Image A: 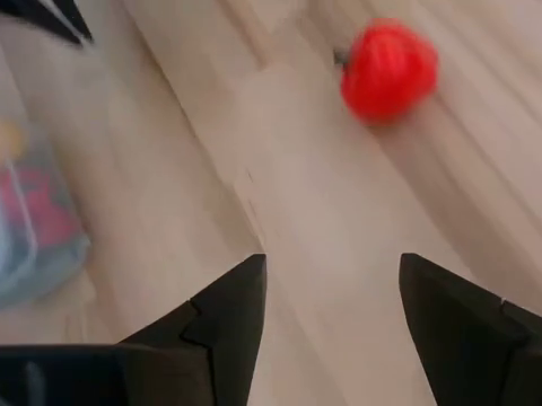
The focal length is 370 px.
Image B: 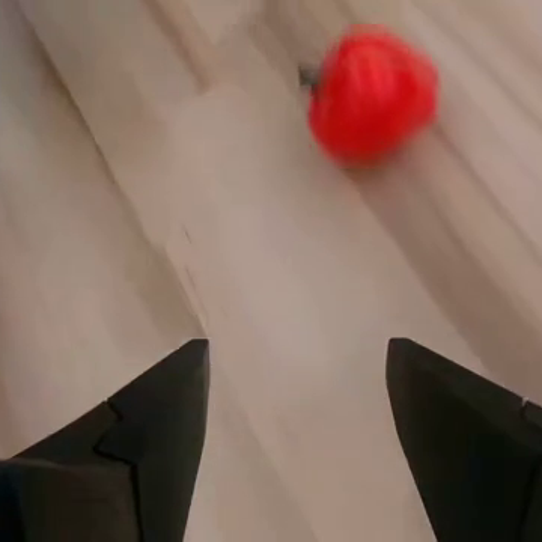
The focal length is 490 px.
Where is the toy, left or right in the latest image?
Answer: Right
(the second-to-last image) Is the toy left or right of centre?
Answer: Right
